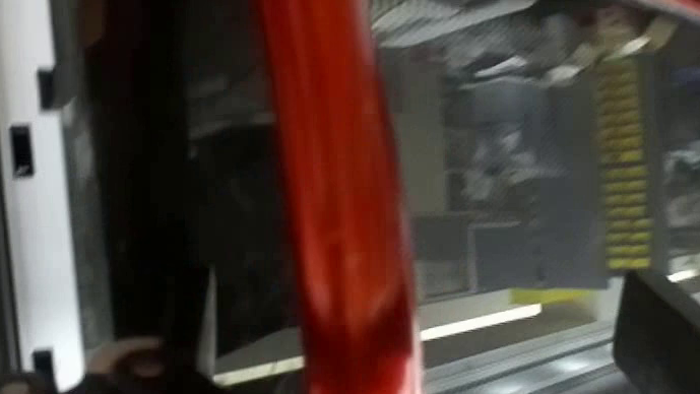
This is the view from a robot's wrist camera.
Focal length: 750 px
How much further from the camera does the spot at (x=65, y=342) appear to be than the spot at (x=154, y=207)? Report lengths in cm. around 20.5 centimeters
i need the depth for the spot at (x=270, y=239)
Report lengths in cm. around 16.6 centimeters
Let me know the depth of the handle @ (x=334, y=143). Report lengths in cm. around 13.2 centimeters
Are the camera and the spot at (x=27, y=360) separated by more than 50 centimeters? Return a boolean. false
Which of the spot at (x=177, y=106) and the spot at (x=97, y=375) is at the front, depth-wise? the spot at (x=97, y=375)
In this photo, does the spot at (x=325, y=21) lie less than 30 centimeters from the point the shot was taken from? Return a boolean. true
